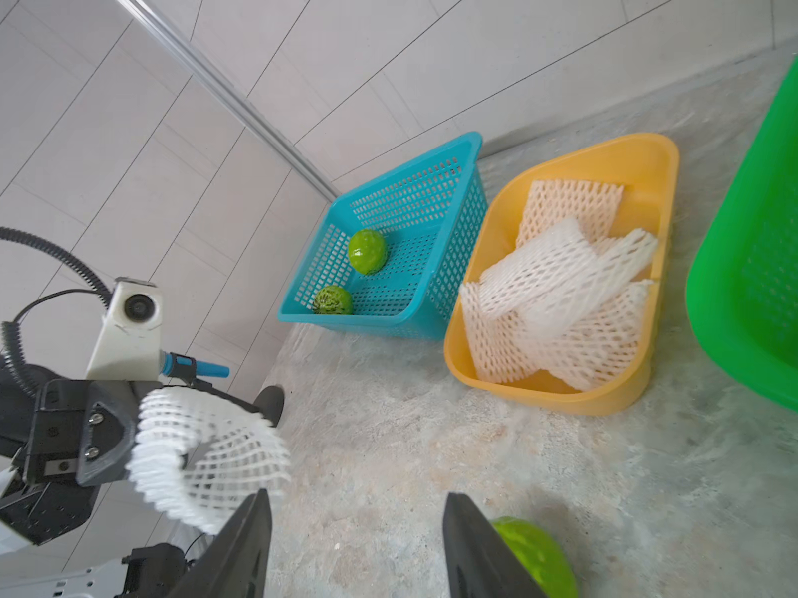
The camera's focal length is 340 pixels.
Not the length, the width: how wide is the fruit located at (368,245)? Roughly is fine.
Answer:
Close to 7 centimetres.
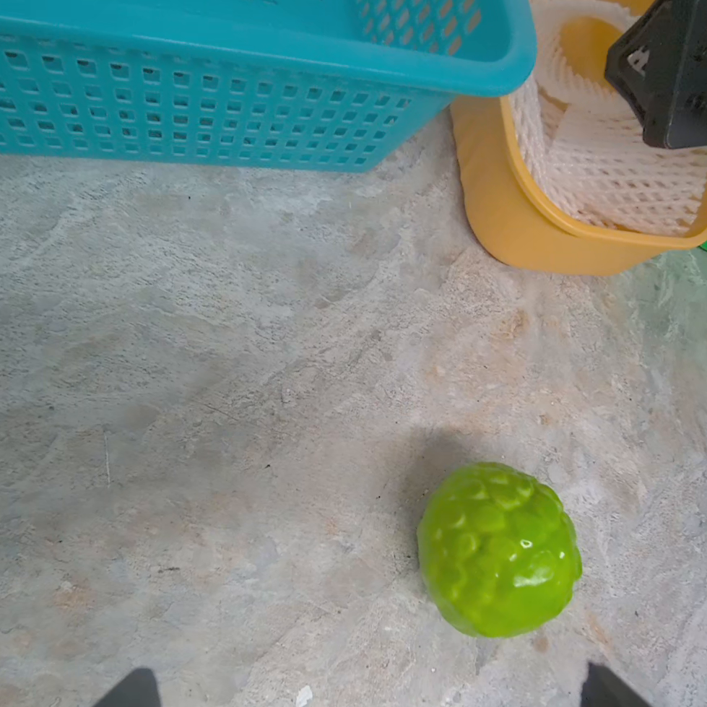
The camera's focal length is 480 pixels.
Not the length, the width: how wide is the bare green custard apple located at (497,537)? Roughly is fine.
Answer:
Close to 7 centimetres.
